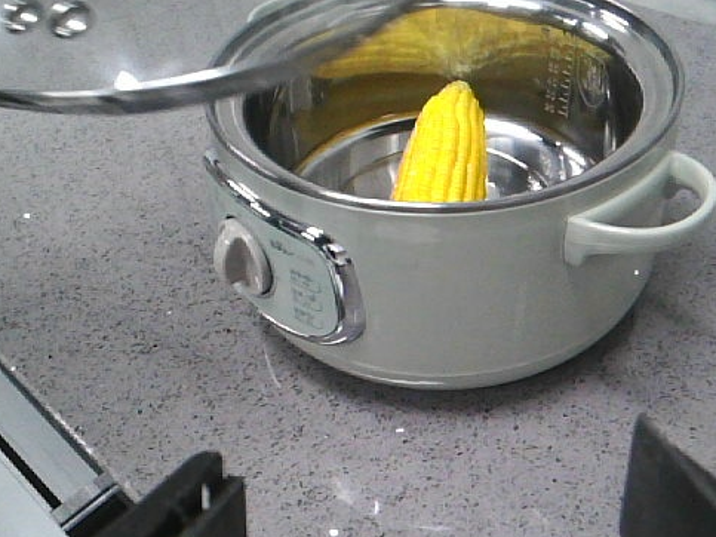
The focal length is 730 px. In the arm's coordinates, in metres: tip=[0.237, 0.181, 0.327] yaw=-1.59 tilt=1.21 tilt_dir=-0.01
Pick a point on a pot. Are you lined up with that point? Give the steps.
Pot: at (449, 301)
Where the gripper would land, going straight down: below the image
Offset right in the image ≈ 0.009 m
Offset up in the image ≈ 0.177 m
Image right, in the arm's axes = (cos(yaw), sin(yaw)) = (cos(-1.59), sin(-1.59)) = (-0.019, -1.000)
Image up, in the arm's axes = (-sin(yaw), cos(yaw)) = (1.000, -0.019)
Move = offset right × image right + offset up × image up = 0.009 × (-0.019, -1.000) + 0.177 × (1.000, -0.019) = (0.177, -0.012) m
Target = tip + move = (0.237, 0.181) + (0.177, -0.012) = (0.414, 0.169) m
Length of the move = √(0.177² + (-0.012)²) = 0.177 m
Lined up (within 0.02 m)? 0.177 ≥ 0.02, so no
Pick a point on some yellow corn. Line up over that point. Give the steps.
Yellow corn: at (441, 146)
Where the gripper would land, going straight down: below the image
Offset right in the image ≈ 0.008 m
Offset up in the image ≈ 0.293 m
Image right, in the arm's axes = (cos(yaw), sin(yaw)) = (cos(-1.59), sin(-1.59)) = (-0.019, -1.000)
Image up, in the arm's axes = (-sin(yaw), cos(yaw)) = (1.000, -0.019)
Move = offset right × image right + offset up × image up = 0.008 × (-0.019, -1.000) + 0.293 × (1.000, -0.019) = (0.293, -0.014) m
Target = tip + move = (0.237, 0.181) + (0.293, -0.014) = (0.530, 0.167) m
Length of the move = √(0.293² + (-0.014)²) = 0.293 m
Lined up before the move (within 0.02 m)? 0.293 ≥ 0.02, so no
